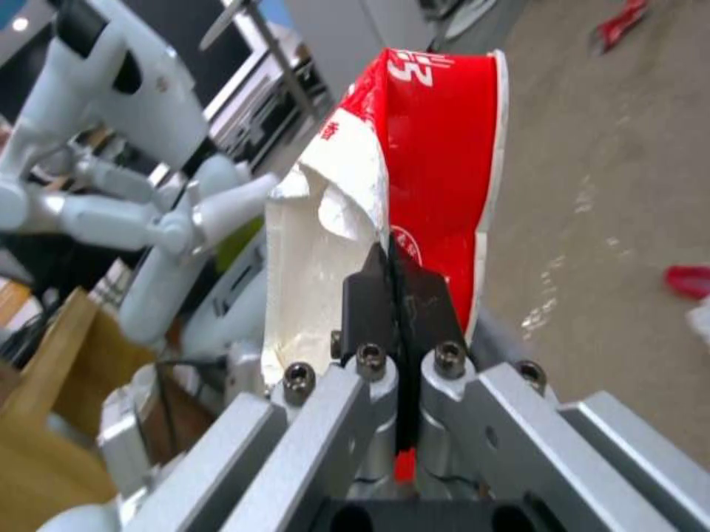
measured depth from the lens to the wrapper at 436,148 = 15.4 cm.
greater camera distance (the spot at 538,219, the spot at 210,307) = The spot at 210,307.
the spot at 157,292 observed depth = 104.4 cm.
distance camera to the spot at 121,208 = 88.4 cm.
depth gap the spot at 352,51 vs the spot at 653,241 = 107.5 cm.
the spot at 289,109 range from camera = 279.6 cm.
